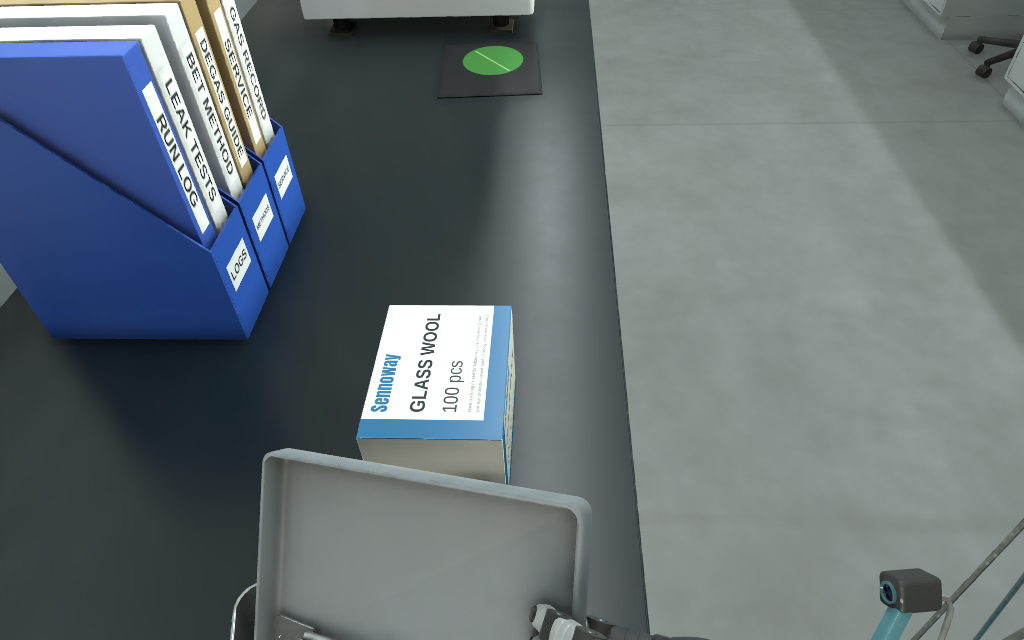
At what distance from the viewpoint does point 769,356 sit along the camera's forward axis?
192.5 centimetres

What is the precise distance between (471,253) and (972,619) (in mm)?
1276

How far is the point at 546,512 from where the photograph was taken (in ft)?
1.250

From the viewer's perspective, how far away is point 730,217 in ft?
7.847

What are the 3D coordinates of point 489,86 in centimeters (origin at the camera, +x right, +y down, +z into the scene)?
(-4.1, -42.6, 127.8)

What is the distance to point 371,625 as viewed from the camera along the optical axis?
42.8 centimetres

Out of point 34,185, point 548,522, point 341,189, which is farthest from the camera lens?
point 341,189

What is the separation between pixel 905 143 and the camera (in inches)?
106.09

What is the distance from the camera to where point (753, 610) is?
1425 millimetres

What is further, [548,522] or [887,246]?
[887,246]

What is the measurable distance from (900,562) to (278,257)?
1398mm

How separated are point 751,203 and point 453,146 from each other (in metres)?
1.613

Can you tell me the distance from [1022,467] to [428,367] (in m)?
1.658

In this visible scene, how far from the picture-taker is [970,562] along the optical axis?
1481mm

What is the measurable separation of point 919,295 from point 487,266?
1.704 m

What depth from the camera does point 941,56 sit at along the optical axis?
3229 mm

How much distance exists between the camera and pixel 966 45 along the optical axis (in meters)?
3.303

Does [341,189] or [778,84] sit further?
[778,84]

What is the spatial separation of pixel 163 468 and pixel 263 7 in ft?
4.220

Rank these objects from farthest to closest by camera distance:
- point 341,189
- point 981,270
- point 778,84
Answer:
1. point 778,84
2. point 981,270
3. point 341,189

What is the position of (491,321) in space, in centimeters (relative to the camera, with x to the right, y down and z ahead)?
(-1.9, 0.1, 66.3)

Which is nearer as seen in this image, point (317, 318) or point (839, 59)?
point (317, 318)

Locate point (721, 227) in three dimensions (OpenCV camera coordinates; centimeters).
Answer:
(70.3, -31.1, 235.3)
